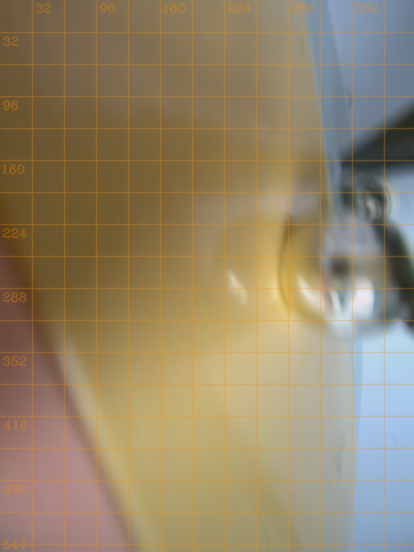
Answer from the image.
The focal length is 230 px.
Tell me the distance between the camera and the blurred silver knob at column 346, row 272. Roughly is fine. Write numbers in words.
two inches

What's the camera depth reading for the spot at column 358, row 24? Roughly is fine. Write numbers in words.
four inches

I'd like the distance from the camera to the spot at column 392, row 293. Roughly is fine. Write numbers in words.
two inches

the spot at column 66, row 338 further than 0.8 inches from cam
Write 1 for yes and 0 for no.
1

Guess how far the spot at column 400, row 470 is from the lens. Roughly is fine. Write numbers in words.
nine inches

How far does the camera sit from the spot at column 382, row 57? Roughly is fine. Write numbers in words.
four inches

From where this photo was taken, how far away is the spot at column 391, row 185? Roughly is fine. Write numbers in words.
five inches

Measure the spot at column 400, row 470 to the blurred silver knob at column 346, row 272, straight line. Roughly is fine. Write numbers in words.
ten inches

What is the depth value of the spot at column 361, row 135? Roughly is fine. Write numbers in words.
five inches

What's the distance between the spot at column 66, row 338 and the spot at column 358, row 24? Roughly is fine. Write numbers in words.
eight inches

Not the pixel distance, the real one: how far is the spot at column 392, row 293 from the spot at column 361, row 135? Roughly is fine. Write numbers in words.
five inches

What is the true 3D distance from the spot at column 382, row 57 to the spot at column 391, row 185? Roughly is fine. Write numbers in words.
three inches

